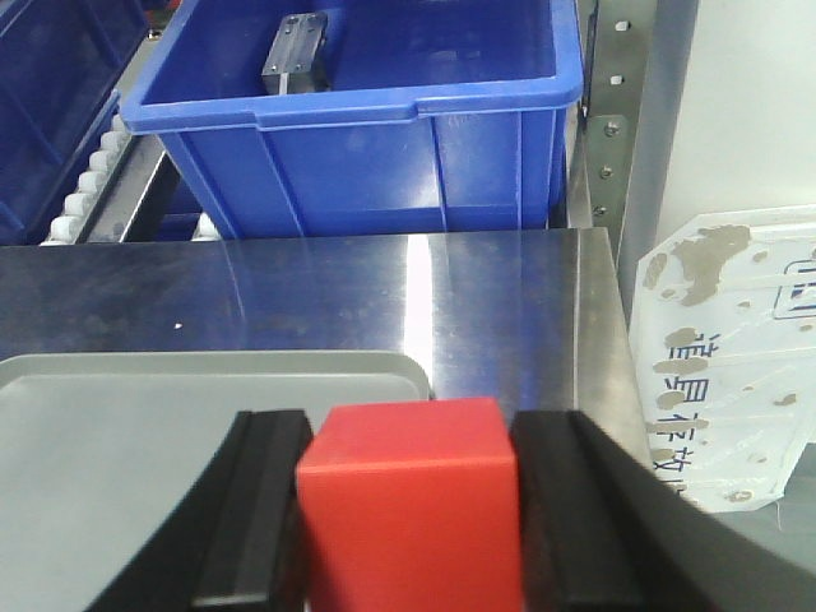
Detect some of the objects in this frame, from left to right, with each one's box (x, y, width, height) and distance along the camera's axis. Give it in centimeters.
- gray tray: [0, 351, 430, 261], 43.7 cm
- blue plastic bin: [0, 0, 147, 245], 75.2 cm
- gray metal part: [78, 135, 102, 107], 67.0 cm
- blue plastic bin: [122, 0, 459, 238], 46.8 cm
- gray metal part: [261, 11, 67, 83], 72.4 cm
- gray metal part: [566, 117, 27, 111], 58.2 cm
- gray metal part: [574, 231, 74, 232], 42.4 cm
- gray metal part: [579, 0, 79, 258], 58.3 cm
- gray metal part: [618, 0, 81, 319], 69.1 cm

